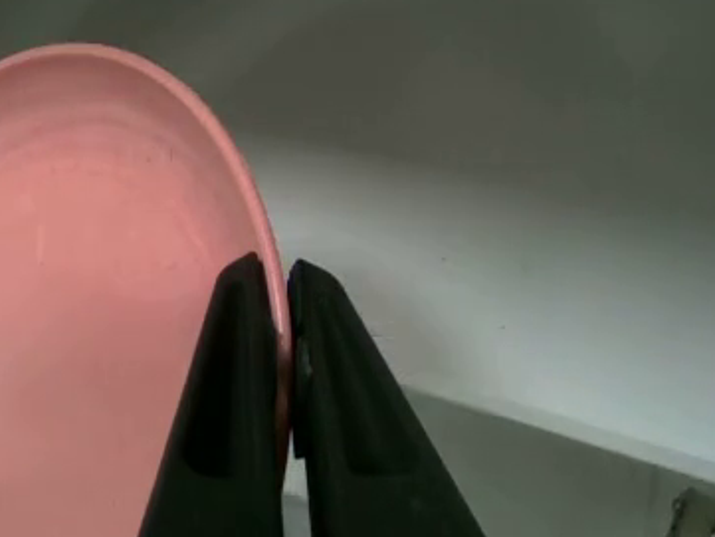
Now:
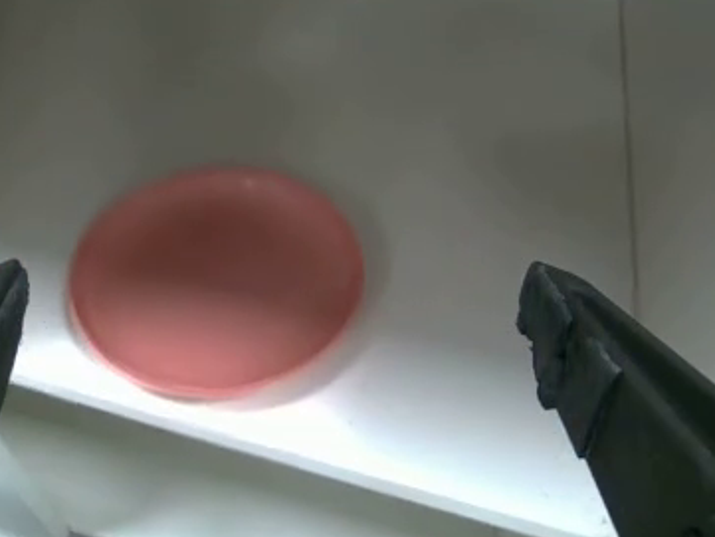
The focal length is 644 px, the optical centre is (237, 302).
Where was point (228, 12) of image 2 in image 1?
out of view
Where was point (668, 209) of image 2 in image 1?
out of view
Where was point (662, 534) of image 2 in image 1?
on the gripper
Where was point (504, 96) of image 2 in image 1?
out of view
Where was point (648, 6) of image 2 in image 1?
out of view
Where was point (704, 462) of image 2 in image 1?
on the gripper
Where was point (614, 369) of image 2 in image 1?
on the gripper
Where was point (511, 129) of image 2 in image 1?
out of view
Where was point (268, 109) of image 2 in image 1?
out of view
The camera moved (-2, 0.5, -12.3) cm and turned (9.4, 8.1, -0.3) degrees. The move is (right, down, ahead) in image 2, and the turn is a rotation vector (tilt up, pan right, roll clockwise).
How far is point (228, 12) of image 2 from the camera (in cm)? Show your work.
Match in image 1: out of view, so can't triangulate
Depth by eye ≈ 49.1 cm
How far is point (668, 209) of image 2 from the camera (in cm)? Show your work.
Match in image 1: out of view, so can't triangulate
Depth by eye ≈ 34.2 cm
